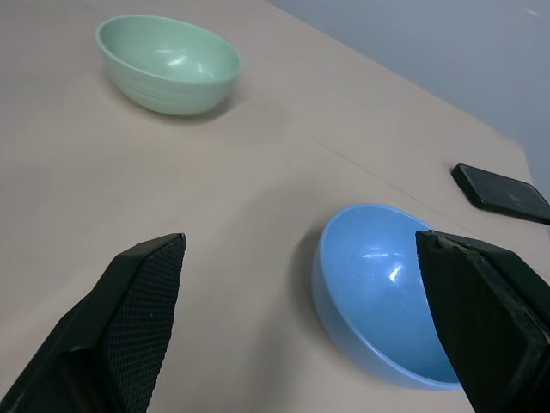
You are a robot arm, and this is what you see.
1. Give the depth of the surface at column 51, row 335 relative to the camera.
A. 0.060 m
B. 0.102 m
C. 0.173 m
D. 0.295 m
A. 0.060 m
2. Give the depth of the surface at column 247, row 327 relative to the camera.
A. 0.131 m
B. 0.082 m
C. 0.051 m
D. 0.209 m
D. 0.209 m
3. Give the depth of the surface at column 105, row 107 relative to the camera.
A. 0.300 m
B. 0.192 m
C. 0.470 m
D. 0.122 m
A. 0.300 m
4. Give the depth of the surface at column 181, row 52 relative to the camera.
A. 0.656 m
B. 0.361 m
B. 0.361 m
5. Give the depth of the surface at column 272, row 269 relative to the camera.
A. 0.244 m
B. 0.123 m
A. 0.244 m
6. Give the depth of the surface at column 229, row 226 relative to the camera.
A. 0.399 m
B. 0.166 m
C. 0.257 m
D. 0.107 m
C. 0.257 m
